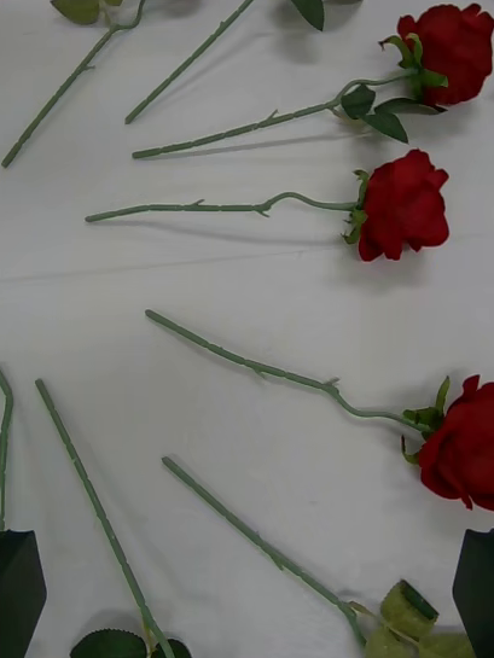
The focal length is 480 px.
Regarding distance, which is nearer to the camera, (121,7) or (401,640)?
(401,640)

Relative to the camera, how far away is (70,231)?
435mm

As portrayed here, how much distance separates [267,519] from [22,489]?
191 mm

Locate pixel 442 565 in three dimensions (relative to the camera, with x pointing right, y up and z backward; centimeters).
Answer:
(13.9, -16.9, -34.5)

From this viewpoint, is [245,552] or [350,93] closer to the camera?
[245,552]

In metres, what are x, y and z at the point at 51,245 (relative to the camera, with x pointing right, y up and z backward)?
(-0.180, 0.077, -0.431)

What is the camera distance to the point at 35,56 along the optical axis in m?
0.50

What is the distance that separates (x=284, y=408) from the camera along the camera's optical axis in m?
0.38

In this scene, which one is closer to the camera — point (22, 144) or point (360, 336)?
point (360, 336)

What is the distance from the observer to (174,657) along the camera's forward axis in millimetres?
323

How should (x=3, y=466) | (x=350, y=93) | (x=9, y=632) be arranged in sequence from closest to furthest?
(x=9, y=632)
(x=3, y=466)
(x=350, y=93)

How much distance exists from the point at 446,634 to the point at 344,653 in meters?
0.07

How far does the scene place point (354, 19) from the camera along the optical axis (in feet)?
1.63

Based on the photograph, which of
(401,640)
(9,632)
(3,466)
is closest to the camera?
(9,632)

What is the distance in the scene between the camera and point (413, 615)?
0.33 m

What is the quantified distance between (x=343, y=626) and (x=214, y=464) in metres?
0.14

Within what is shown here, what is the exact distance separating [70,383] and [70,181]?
0.652 feet

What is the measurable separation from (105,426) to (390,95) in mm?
414

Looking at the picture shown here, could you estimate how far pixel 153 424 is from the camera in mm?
381

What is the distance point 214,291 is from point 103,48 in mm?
316

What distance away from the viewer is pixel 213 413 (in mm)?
381

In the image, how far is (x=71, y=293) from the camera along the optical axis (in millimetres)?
416

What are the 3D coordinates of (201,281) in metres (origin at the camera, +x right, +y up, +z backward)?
(-0.040, 0.041, -0.415)
